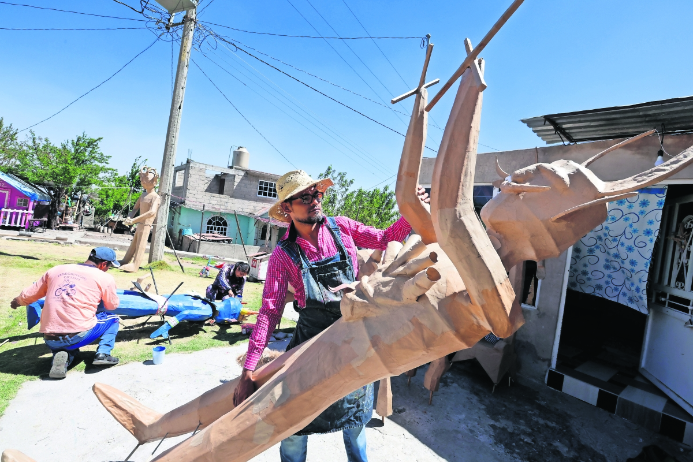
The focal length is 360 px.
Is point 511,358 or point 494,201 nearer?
point 494,201

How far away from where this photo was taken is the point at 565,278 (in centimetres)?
441

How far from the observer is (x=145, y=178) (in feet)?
28.5

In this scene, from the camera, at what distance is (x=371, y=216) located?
13.8 meters

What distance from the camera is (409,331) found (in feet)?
4.16

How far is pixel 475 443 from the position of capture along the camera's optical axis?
10.3 feet

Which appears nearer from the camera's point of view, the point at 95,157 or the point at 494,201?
the point at 494,201

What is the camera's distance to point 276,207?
89.7 inches

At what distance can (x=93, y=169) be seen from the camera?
733 inches

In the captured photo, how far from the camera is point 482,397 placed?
4.06 m

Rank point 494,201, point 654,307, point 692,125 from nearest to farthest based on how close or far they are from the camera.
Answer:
point 494,201
point 692,125
point 654,307

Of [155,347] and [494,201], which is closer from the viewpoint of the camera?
[494,201]

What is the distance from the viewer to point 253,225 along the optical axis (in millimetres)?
18547

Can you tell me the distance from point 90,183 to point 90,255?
18.8 m

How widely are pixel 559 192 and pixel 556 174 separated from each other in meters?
0.06

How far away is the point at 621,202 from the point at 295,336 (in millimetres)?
4275

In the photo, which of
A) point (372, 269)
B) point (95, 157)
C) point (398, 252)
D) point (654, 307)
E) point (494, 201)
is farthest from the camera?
point (95, 157)

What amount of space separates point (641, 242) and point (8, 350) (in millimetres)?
6910

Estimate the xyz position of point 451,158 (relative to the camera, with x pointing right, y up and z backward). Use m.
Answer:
(0.29, 0.20, -1.00)

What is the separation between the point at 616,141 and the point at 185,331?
5984 mm

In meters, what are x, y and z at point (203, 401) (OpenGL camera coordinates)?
(-0.74, -0.88, -1.86)

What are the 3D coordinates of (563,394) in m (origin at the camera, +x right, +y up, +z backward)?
(2.67, -2.00, -4.38)

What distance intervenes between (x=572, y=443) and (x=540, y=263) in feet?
10.3
